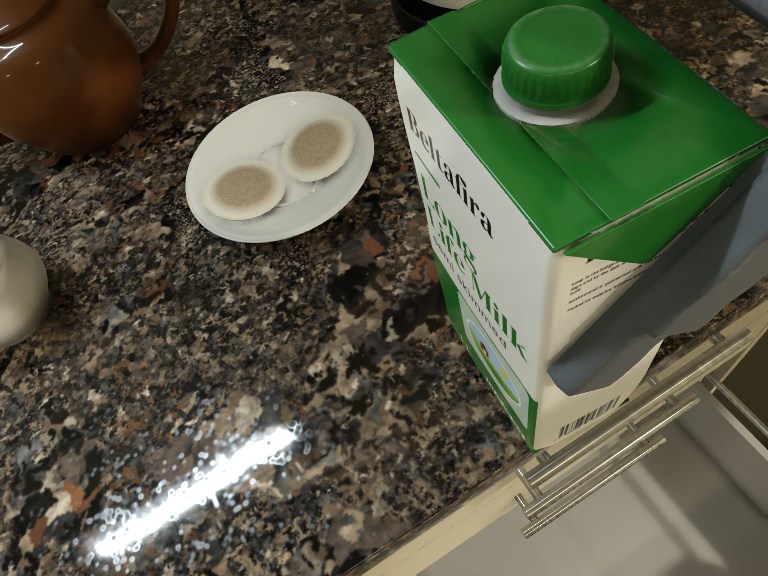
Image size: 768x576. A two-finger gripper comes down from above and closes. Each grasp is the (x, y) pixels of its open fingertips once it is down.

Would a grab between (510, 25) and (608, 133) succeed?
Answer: Yes

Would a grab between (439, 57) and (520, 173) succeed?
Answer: No

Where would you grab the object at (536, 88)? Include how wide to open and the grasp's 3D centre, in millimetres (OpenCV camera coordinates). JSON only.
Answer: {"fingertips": [[459, 78], [661, 73]], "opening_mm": 50, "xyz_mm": [44, -54, 148]}

